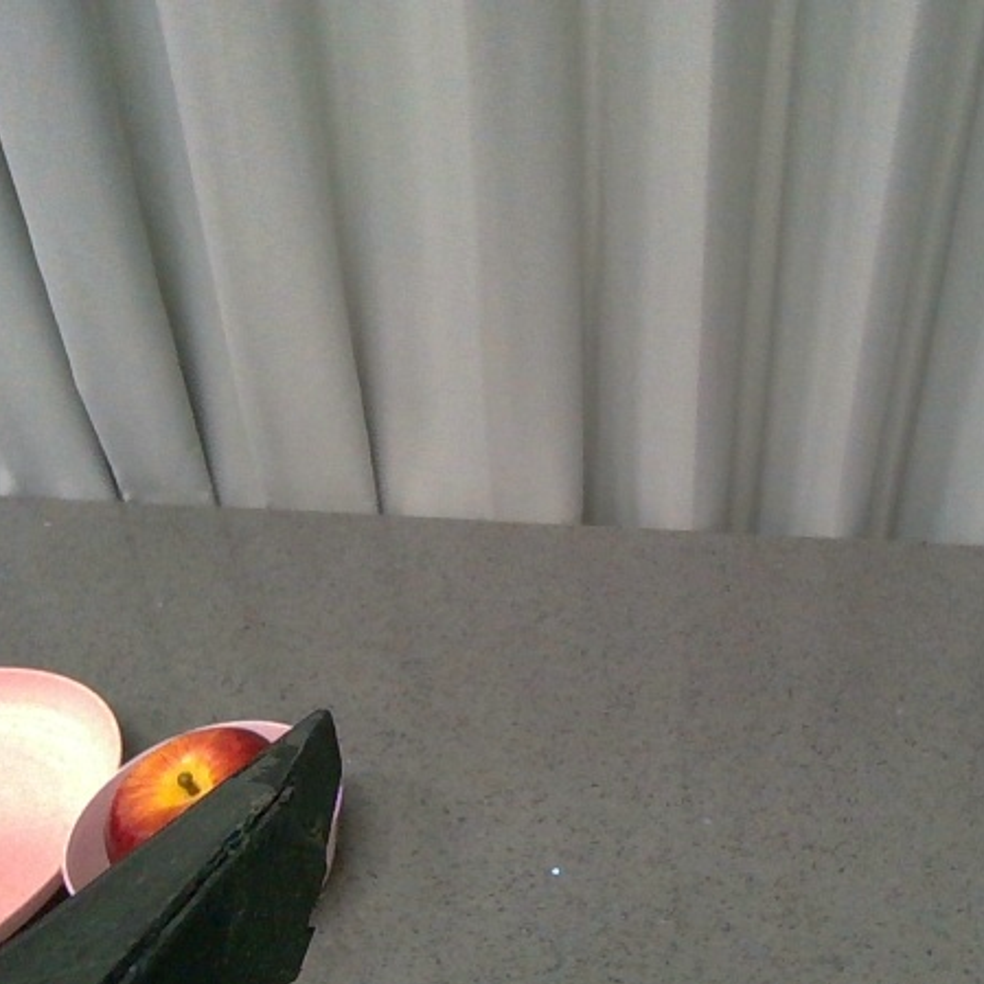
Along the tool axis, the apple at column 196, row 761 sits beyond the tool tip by 21 centimetres.
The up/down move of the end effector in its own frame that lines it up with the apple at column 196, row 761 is 22 centimetres down.
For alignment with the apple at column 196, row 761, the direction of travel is left.
